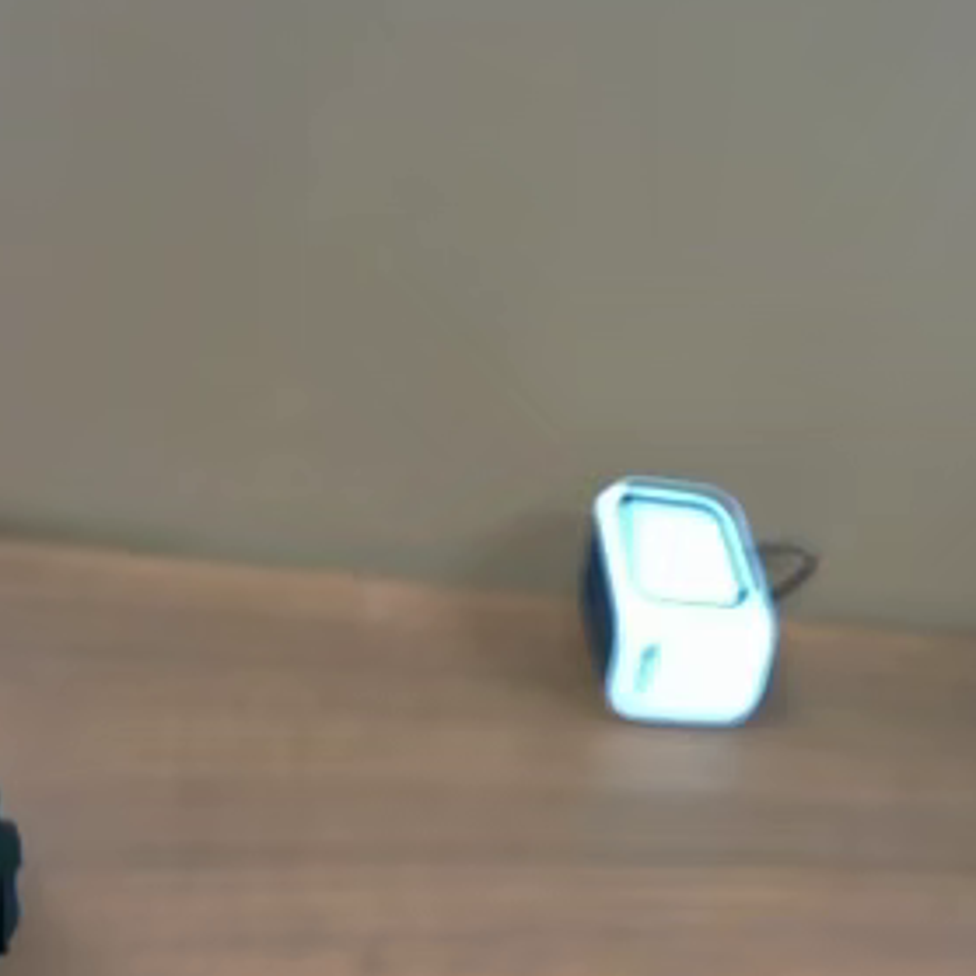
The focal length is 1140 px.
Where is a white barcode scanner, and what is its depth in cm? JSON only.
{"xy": [683, 624], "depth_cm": 60.8}
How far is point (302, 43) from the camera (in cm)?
57.9
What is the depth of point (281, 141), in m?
0.596
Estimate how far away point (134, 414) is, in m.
0.643
